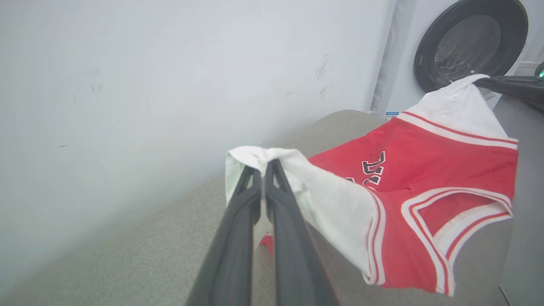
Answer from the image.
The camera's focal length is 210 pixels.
Q: depth check: the dark round door at (467, 43) beyond the point at (288, 41)? Reply YES or NO.
A: YES
Q: Give me the depth of the point at (160, 24). (Unit: cm)
A: 43.7 centimetres
Q: Roughly how far is the point at (119, 281) from the dark round door at (467, 43) in the actual scene in cm?
A: 137.2 centimetres
Q: What is the depth value of the point at (119, 281) in cm?
A: 35.4 centimetres
